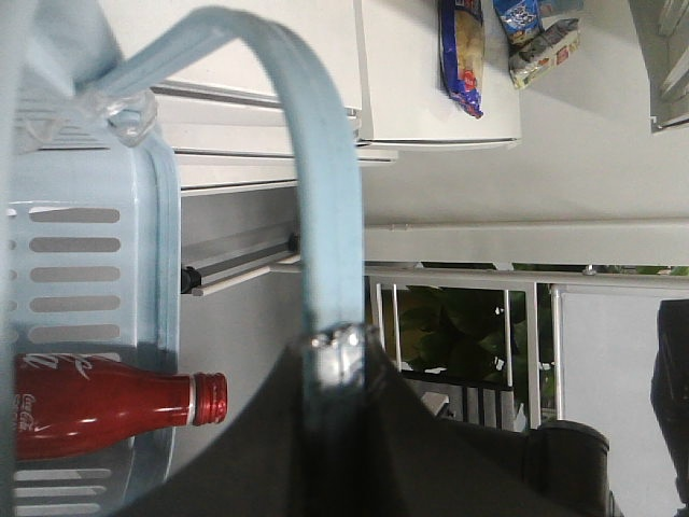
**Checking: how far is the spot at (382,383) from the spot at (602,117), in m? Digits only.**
1.392

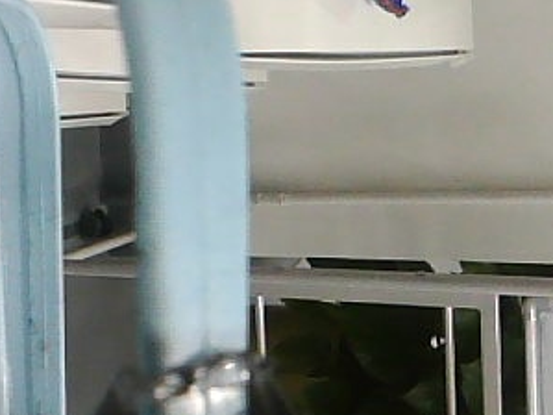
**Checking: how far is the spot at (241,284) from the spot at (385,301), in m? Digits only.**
1.193

